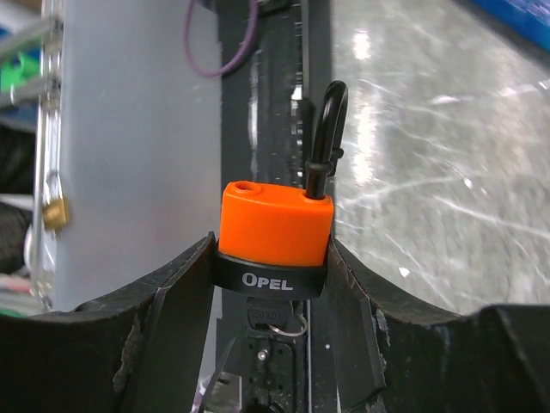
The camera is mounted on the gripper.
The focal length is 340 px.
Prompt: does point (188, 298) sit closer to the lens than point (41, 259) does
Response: Yes

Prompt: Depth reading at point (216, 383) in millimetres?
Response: 432 mm

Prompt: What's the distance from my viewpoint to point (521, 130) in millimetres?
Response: 306 mm

